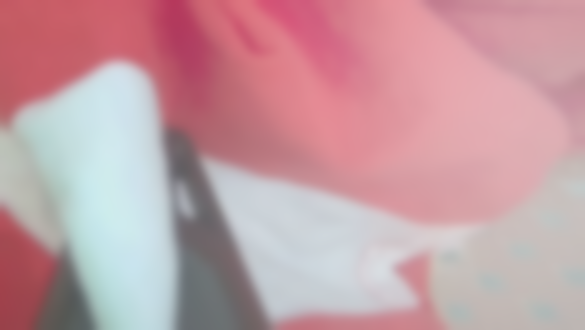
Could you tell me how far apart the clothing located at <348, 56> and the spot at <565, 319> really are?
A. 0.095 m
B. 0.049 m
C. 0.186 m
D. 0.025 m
A

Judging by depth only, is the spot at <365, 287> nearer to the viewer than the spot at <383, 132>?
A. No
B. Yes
A

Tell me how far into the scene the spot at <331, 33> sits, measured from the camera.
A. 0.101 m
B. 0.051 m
A

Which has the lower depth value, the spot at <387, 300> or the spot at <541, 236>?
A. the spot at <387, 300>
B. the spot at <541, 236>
A

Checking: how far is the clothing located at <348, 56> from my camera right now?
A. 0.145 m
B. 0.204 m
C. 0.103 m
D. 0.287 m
C

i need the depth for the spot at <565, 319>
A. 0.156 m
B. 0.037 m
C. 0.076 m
A

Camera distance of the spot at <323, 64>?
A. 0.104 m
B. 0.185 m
A

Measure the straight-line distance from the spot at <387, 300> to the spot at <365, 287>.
0.010 m

